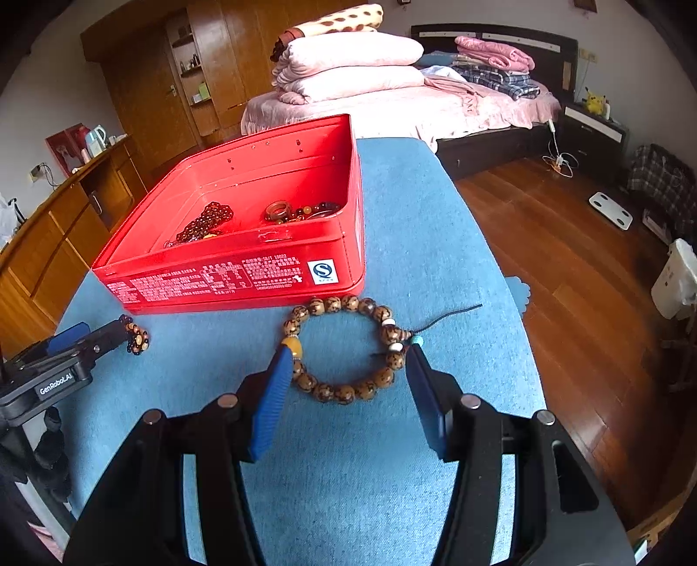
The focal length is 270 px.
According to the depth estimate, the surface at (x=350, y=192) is 15 cm from the camera.
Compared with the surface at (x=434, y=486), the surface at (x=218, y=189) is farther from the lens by 25 cm.
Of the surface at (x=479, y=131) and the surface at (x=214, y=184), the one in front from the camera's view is the surface at (x=214, y=184).
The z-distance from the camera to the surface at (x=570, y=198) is 104 cm.
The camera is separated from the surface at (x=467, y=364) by 14 cm.
